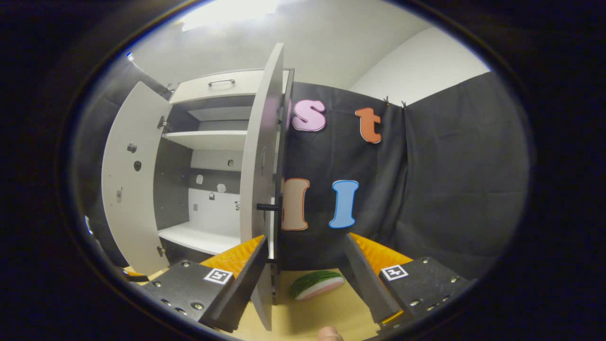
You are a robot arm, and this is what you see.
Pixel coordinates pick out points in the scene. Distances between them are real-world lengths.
range the spot at [335, 161] to the spot at [342, 170]: 0.069 m.
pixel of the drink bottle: Not in view.
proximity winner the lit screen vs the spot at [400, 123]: Not in frame.
the spot at [410, 191] depth from viewpoint: 0.783 m.
